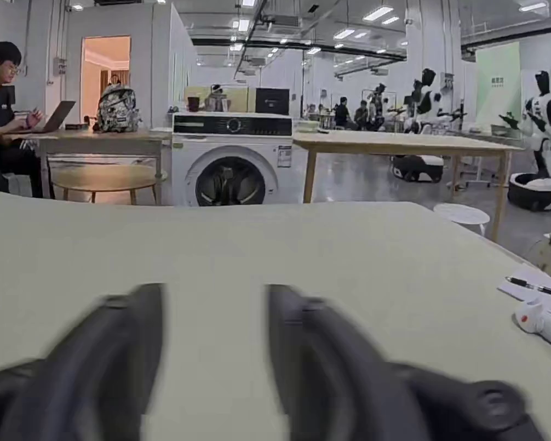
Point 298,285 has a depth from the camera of 59 centimeters.
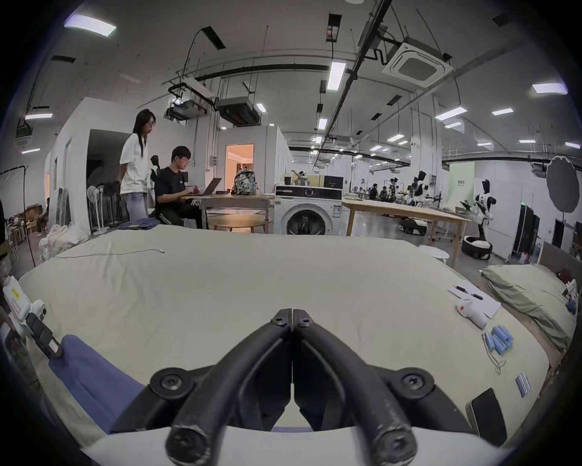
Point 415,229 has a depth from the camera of 344 centimeters.
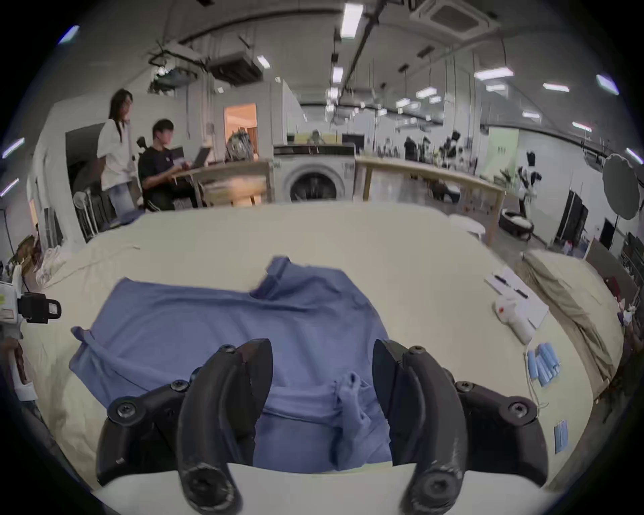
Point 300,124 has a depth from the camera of 648 centimeters.
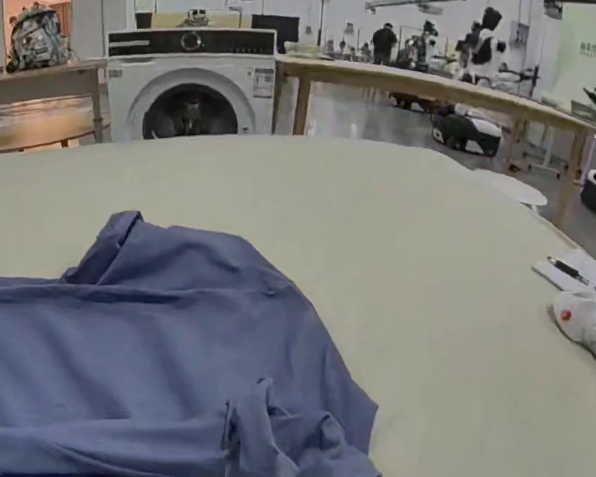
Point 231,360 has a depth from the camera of 29 centimeters.
